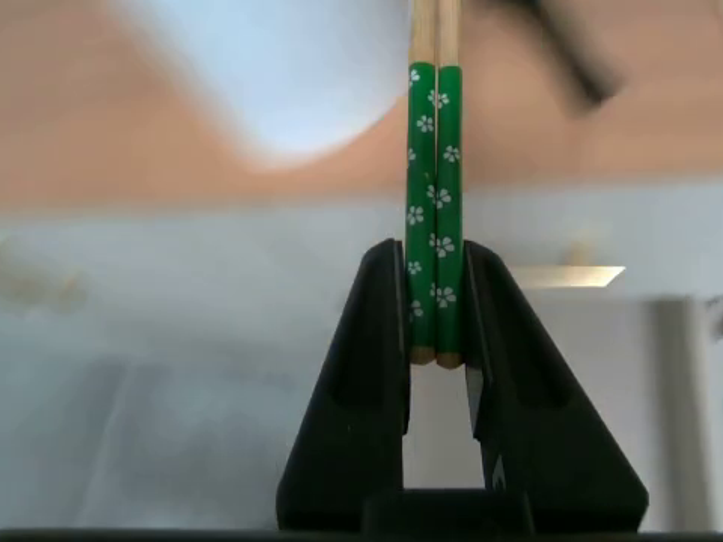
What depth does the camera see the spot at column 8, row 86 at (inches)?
approximately 21.3 inches
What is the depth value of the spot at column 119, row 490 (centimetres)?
approximately 118.7 centimetres
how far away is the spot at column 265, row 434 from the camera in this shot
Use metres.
approximately 1.098 metres
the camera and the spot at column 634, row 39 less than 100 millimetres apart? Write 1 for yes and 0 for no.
0
